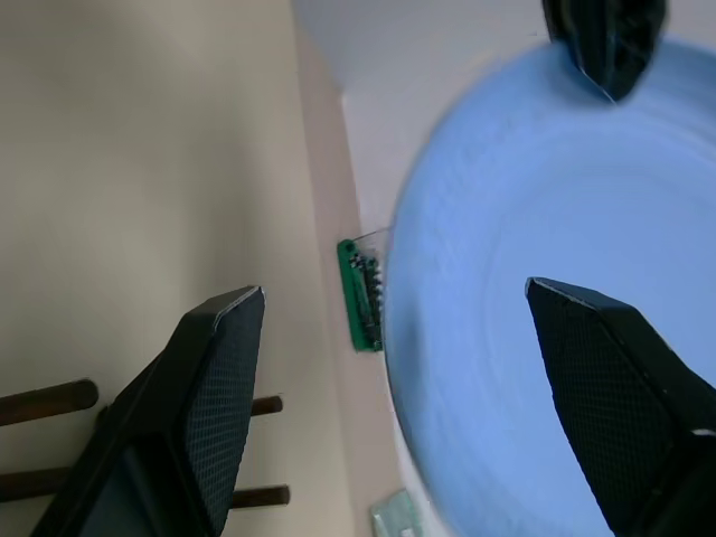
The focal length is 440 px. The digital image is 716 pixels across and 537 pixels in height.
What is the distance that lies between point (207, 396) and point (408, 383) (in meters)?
0.069

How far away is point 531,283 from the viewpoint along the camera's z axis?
0.104 metres

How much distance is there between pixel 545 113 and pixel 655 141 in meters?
0.048

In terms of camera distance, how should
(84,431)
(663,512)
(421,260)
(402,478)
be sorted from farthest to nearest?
1. (402,478)
2. (84,431)
3. (421,260)
4. (663,512)

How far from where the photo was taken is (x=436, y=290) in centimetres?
13.8

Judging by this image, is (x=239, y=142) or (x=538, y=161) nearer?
(x=538, y=161)

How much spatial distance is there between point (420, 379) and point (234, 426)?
62 millimetres

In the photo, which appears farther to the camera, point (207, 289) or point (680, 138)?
point (207, 289)

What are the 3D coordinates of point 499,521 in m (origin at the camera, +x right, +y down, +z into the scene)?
(0.042, 0.073, 0.125)

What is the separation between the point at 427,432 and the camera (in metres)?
0.122

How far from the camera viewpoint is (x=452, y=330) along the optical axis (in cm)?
13.8

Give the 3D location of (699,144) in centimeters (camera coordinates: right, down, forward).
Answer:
(13.8, -4.9, 17.4)

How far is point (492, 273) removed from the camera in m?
0.151

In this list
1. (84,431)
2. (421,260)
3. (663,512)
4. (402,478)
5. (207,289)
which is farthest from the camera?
(402,478)

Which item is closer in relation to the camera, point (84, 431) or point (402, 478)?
point (84, 431)

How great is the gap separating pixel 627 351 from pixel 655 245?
0.127 meters

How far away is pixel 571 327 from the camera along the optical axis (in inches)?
3.34

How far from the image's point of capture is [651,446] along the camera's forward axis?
0.063 m

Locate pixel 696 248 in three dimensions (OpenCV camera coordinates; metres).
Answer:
(0.134, -0.008, 0.171)

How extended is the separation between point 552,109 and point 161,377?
0.531 ft

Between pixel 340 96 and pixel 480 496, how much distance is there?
0.777 metres

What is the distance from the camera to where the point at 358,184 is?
750 mm

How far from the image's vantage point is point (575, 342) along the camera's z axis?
0.083 meters
